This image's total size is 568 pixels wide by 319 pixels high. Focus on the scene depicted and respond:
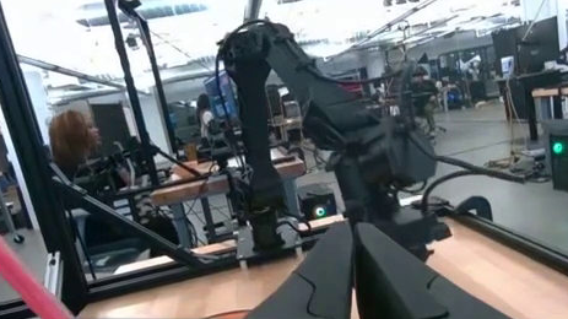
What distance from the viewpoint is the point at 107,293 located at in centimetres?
82.5

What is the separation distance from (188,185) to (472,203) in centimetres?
147.9

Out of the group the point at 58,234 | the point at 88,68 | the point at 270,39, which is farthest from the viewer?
the point at 88,68

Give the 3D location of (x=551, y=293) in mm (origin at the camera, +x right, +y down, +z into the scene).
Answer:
(335, 168, 460)

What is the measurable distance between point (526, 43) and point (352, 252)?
467.4cm

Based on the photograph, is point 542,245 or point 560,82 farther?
point 560,82

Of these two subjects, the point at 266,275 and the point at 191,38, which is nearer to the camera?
the point at 266,275

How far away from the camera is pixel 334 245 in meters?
0.087

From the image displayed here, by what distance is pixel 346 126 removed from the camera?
1.657 ft

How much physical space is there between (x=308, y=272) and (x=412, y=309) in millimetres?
20

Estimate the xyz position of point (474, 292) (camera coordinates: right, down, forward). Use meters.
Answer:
(0.256, 0.179, 0.504)

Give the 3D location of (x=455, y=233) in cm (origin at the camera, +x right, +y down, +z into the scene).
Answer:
(32.9, 14.2, 72.7)

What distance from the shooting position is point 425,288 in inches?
2.57

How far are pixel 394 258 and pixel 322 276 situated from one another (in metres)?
0.017

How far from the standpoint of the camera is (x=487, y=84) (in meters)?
5.594

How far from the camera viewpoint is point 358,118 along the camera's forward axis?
504 mm

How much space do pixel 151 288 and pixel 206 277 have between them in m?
0.119

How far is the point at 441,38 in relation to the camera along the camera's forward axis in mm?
5712

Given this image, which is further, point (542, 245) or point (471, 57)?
point (471, 57)

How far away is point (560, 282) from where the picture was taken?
18.92 inches

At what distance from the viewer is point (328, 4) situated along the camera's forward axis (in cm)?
549.2

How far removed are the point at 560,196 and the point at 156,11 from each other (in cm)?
485.4

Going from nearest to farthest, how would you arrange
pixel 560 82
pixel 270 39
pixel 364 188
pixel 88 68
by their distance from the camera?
1. pixel 364 188
2. pixel 270 39
3. pixel 560 82
4. pixel 88 68
